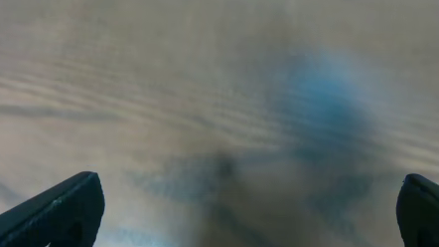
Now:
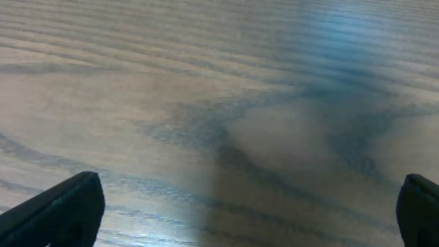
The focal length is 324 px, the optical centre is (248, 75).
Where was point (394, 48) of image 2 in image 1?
[375, 114]
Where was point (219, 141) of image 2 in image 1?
[205, 196]
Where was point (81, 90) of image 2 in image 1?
[76, 136]
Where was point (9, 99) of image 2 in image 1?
[3, 140]
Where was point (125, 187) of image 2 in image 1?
[112, 238]
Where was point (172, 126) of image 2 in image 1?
[162, 179]
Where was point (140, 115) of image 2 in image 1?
[132, 165]
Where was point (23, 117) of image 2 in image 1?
[15, 160]
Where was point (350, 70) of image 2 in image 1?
[333, 132]
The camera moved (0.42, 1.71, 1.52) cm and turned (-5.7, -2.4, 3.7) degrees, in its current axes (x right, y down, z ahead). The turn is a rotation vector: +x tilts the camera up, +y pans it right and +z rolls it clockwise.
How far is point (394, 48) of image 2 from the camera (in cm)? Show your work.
In image 1: (375, 114)
Lens distortion: small
Corrected for the turn = (375, 114) rotated by (5.7, 2.4, -3.7) degrees = (391, 73)
Parallax in y = 73 - 48 = 25 px
Pixels from centre = 73 - 75 = -2 px
Depth = (focal length × move down - pixels from centre × move ahead) / parallax = (324 × 1.71 - (-2) × 1.52) / 25 = (554.04 - (-3.04)) / 25 = 557.08 / 25 = 22.3 cm
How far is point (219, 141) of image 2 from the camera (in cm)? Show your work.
In image 1: (205, 196)
Lens distortion: small
Corrected for the turn = (205, 196) rotated by (5.7, 2.4, -3.7) degrees = (226, 162)
Parallax in y = 162 - 141 = 21 px
Pixels from centre = 162 - 75 = 87 px
Depth = (focal length × move down - pixels from centre × move ahead) / parallax = (324 × 1.71 - 87 × 1.52) / 21 = (554.04 - 132.24) / 21 = 421.8 / 21 = 20.1 cm
